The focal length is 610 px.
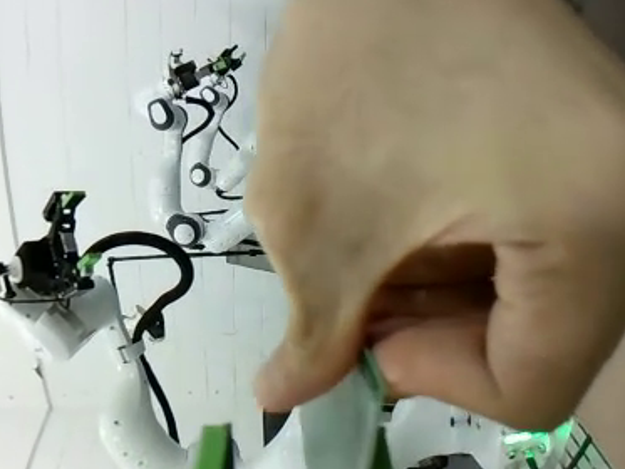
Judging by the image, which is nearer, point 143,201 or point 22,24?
point 22,24

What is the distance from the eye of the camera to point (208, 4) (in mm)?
2937

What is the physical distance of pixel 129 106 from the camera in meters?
3.025

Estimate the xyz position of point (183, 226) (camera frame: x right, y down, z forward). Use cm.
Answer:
(-40.9, -2.7, 187.2)

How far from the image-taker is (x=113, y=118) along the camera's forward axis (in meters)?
3.025

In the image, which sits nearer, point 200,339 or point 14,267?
point 14,267

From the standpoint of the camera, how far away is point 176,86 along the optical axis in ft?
5.941

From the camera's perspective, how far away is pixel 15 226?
10.226ft

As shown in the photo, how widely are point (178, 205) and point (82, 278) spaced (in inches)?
45.13

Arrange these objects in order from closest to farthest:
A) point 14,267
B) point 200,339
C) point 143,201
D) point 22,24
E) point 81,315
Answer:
1. point 14,267
2. point 81,315
3. point 22,24
4. point 143,201
5. point 200,339

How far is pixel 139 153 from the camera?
3120 millimetres

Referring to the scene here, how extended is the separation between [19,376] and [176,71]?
2.595 metres

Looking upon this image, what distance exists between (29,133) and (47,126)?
113 millimetres

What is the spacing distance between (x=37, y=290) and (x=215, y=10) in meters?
2.486

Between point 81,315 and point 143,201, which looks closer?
point 81,315

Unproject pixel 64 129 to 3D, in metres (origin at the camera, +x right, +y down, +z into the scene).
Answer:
(-1.315, -0.584, 2.989)

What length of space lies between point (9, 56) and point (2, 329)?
164.8 centimetres

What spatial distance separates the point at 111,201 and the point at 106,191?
0.212ft

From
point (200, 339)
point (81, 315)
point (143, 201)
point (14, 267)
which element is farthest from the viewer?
point (200, 339)

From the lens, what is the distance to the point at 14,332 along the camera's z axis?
332.6 centimetres

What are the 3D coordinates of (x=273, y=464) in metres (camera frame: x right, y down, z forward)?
(-0.063, 0.387, 0.953)

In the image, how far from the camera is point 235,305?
11.320 ft

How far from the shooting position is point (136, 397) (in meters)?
0.992
